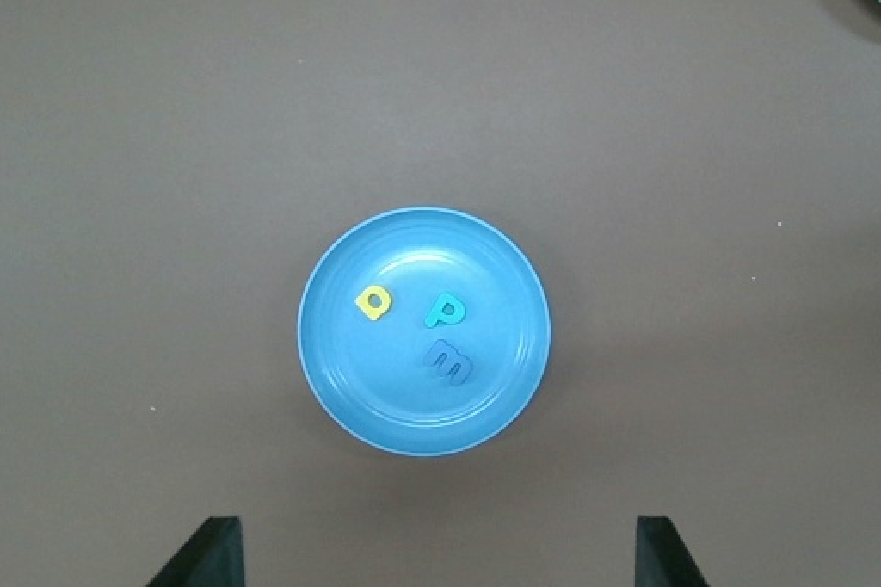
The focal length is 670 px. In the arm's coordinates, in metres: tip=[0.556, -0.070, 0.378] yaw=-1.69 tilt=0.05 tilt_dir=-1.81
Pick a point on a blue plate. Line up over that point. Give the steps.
Blue plate: pixel (422, 314)
Spot straight below the gripper: (446, 313)
Offset right in the picture ~ -0.019 m
Offset up in the picture ~ 0.000 m
Picture right, in the arm's axes = (cos(yaw), sin(yaw)) = (cos(-1.69), sin(-1.69)) = (-0.119, -0.993)
Picture up, in the arm's axes = (-sin(yaw), cos(yaw)) = (0.993, -0.119)
Move = offset right * picture right + offset up * picture up = -0.019 * (-0.119, -0.993) + 0.000 * (0.993, -0.119) = (0.002, 0.019) m
New position = tip + move = (0.556, -0.070) + (0.002, 0.019) = (0.558, -0.051) m
Length of the move = sqrt(0.002**2 + 0.019**2) = 0.019 m
Lined up to begin with (within 0.02 m)? 0.019 < 0.02, so yes
